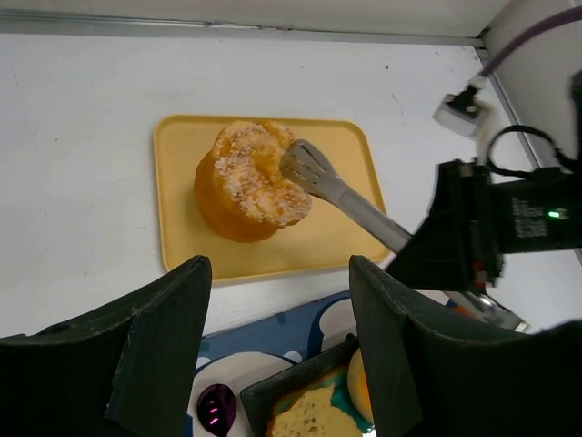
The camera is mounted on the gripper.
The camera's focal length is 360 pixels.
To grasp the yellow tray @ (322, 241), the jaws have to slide right.
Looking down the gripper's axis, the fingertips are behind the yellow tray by 7.7 in.
